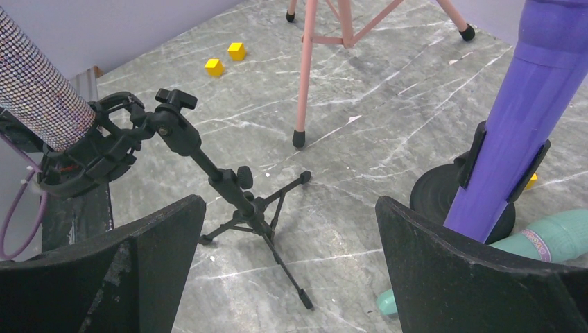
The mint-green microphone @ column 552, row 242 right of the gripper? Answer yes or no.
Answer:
Yes.
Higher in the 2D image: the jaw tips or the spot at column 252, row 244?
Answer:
The jaw tips.
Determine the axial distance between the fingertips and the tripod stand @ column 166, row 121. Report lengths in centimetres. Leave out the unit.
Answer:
7.2
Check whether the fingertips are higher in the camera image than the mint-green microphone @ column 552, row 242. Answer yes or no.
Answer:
Yes.
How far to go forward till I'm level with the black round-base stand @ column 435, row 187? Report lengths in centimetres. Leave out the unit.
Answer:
14.0
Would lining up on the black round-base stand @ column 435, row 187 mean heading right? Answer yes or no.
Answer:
Yes.
